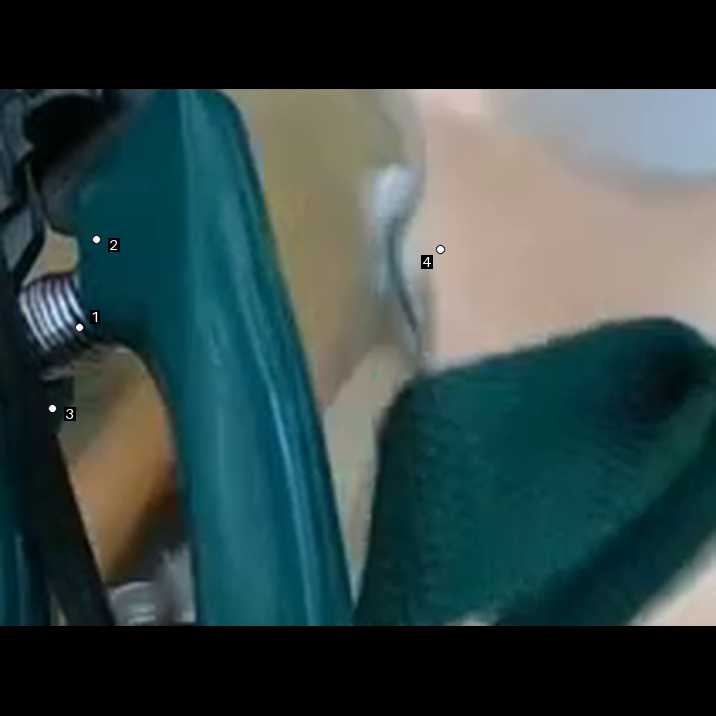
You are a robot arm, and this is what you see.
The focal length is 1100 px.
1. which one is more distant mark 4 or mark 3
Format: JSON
{"result": "mark 4"}
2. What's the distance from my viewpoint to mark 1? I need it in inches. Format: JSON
{"result_in": 4.2}
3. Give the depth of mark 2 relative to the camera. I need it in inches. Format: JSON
{"result_in": 4.1}
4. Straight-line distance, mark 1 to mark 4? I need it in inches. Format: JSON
{"result_in": 9.0}
